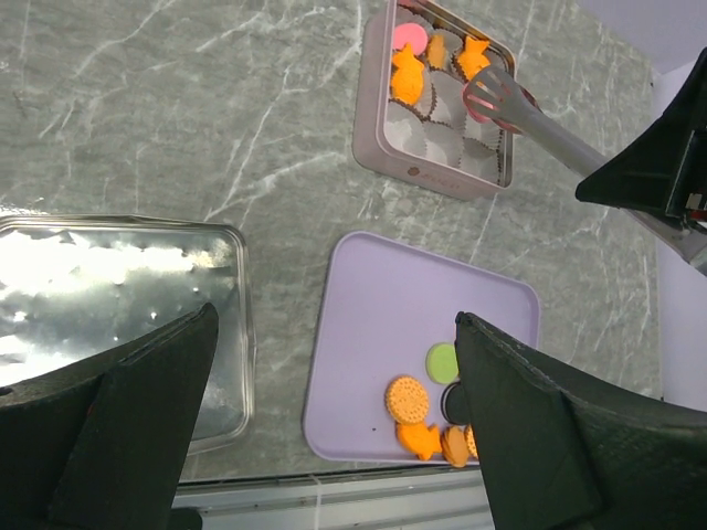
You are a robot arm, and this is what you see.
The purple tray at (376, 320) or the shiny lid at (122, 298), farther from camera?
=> The purple tray, by depth.
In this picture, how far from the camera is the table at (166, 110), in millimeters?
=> It's 364 millimeters away.
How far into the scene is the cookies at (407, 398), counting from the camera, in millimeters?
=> Its depth is about 433 millimeters.
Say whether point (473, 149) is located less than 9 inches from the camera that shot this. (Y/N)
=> N
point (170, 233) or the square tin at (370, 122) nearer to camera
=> Should be point (170, 233).
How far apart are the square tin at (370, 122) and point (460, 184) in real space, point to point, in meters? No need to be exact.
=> ~0.13 meters
